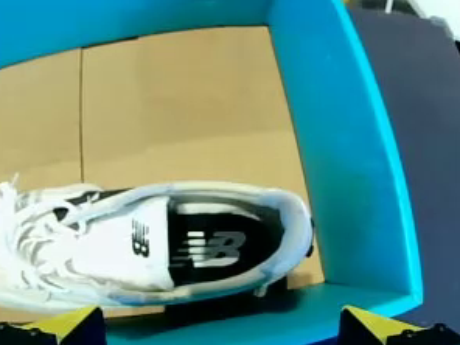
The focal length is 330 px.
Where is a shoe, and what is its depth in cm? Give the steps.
Location: (163, 244)
Edge pixels: (134, 188), (134, 305)
Apparent size = 305 - 188 = 117 px
Physical size ≈ 6.8 cm
Distance from the camera = focal length × physical size / apparent size = 330 × 6.8 / 117 = 19.2 cm
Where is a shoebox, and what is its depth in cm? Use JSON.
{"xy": [185, 24], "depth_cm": 31.8}
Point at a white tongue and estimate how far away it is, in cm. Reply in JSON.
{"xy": [123, 249], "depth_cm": 18.1}
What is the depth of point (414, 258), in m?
0.161
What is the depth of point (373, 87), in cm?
18.0
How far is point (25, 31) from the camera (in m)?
0.261
